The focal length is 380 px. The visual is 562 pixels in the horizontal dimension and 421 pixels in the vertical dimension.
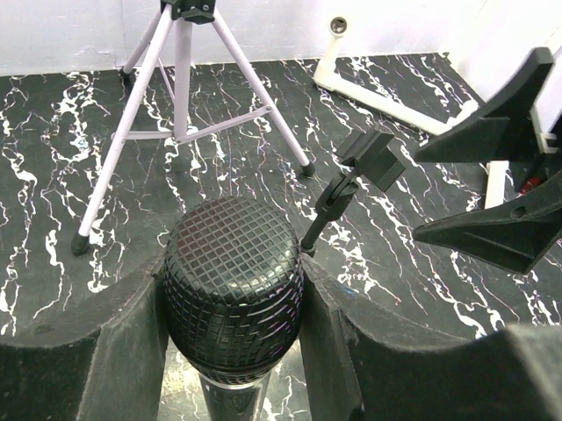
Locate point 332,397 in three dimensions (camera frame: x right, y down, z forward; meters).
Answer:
(0.011, 0.040, 0.083)

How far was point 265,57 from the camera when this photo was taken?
0.793m

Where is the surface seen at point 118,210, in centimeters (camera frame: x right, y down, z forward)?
(-22.7, -0.1, 51.1)

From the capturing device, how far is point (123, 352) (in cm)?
7.3

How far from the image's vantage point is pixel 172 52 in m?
0.701

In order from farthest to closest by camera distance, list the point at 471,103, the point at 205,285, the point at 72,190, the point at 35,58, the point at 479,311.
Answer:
the point at 471,103
the point at 35,58
the point at 479,311
the point at 72,190
the point at 205,285

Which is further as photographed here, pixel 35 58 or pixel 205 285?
pixel 35 58

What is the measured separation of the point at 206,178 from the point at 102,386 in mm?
532

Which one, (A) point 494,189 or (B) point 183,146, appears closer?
(B) point 183,146

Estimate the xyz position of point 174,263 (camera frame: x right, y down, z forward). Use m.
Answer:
(-0.031, 0.016, 0.109)

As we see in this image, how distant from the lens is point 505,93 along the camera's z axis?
314 mm

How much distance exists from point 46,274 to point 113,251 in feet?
0.276

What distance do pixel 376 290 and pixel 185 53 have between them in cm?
39.9

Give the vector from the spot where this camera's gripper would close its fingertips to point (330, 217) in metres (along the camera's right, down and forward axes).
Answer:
(0.059, -0.014, 0.174)

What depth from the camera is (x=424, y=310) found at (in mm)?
541

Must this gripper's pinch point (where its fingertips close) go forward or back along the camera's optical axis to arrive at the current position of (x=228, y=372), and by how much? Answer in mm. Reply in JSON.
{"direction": "back", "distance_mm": 37}

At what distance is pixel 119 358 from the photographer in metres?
0.070

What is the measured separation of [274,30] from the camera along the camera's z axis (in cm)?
75.0

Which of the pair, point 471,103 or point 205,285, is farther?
point 471,103

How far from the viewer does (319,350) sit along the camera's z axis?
9.5cm

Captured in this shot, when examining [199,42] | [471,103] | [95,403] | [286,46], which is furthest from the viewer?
[471,103]

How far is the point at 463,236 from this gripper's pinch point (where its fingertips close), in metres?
0.216

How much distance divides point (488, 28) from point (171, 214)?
834mm

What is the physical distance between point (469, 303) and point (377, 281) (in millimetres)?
137

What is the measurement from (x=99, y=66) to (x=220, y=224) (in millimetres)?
683

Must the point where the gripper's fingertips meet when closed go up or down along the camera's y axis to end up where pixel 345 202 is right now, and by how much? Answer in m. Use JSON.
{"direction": "up", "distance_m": 0.026}

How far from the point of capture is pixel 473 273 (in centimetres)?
60.2
